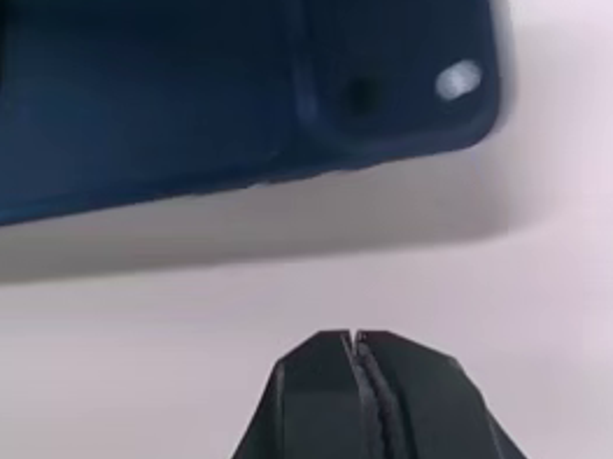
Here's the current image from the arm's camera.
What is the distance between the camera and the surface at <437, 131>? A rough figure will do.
17 centimetres.

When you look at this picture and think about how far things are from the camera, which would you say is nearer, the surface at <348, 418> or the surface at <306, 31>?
The surface at <348, 418>.

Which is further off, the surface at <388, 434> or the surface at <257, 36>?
The surface at <257, 36>.

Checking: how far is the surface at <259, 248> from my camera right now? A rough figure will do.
16 centimetres.

